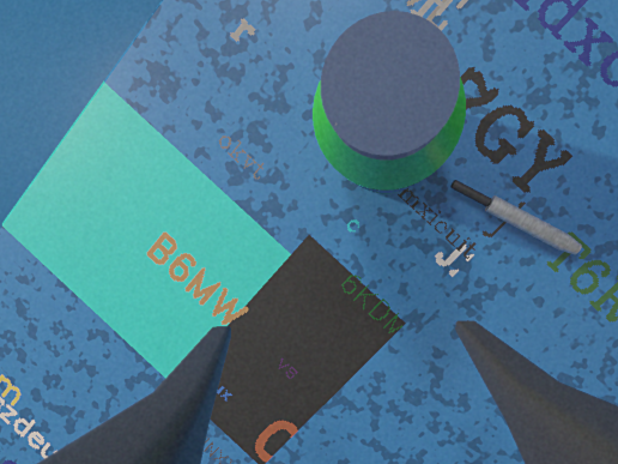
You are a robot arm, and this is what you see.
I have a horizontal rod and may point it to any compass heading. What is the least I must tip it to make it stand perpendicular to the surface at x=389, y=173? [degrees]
about 21 degrees

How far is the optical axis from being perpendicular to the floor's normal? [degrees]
about 81 degrees

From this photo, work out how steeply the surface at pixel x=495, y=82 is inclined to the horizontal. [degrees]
about 0 degrees

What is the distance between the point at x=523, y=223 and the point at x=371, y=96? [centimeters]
about 12.4 cm

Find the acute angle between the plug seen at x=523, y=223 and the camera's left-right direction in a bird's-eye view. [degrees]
about 28 degrees

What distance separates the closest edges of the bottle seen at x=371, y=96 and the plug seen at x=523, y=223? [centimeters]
about 1.1 cm

